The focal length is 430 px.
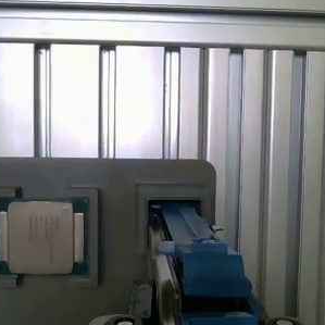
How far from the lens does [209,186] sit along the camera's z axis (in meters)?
0.268

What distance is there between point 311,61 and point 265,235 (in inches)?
4.51

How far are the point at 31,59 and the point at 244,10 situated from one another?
0.441ft

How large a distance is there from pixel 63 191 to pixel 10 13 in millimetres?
113

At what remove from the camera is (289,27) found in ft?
0.892

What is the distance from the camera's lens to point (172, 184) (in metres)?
0.262

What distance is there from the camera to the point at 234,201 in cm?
27.4

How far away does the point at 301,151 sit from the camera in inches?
10.87

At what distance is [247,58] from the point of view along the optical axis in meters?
0.271

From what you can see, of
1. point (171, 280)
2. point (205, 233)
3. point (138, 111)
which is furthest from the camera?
point (138, 111)

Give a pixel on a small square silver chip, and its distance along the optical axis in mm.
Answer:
[38,236], 245 mm

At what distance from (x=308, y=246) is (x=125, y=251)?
4.68 inches

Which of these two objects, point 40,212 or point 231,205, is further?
point 231,205

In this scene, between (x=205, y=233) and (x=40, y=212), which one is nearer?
(x=205, y=233)

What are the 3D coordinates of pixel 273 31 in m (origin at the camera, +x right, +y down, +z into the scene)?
(0.069, -0.082, 0.271)

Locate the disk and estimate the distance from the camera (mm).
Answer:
[205, 277], 125 mm

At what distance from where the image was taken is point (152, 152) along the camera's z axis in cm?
26.9

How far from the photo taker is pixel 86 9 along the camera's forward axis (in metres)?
0.263

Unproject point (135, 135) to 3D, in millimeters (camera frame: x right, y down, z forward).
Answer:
(-17, -17, 268)
